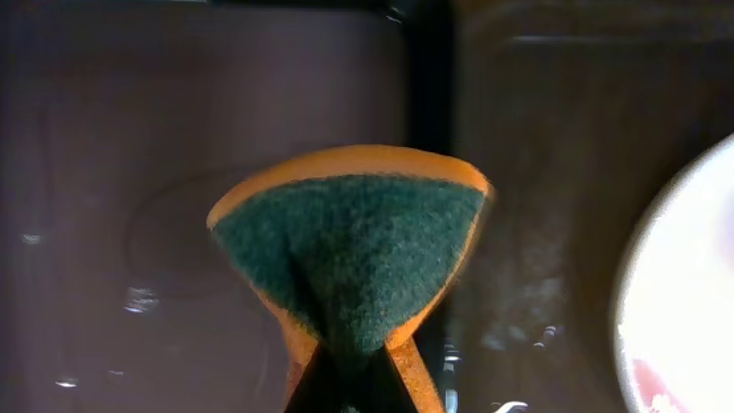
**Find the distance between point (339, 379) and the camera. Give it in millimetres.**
The camera is 74 millimetres from point (339, 379).

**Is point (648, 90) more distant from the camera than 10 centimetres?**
yes

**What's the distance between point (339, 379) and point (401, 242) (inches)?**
It's about 1.1 inches.

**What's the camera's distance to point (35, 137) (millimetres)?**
That's 164 millimetres.

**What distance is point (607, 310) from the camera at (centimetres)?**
It's roughly 20.0 centimetres from the lens.

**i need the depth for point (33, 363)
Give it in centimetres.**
It's roughly 17.1 centimetres from the lens.

